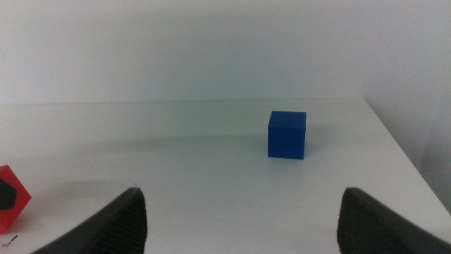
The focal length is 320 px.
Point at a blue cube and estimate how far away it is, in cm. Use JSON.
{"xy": [287, 122], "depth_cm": 44.1}
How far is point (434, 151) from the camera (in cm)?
62.9
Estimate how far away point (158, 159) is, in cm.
46.7
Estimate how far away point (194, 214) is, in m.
0.363
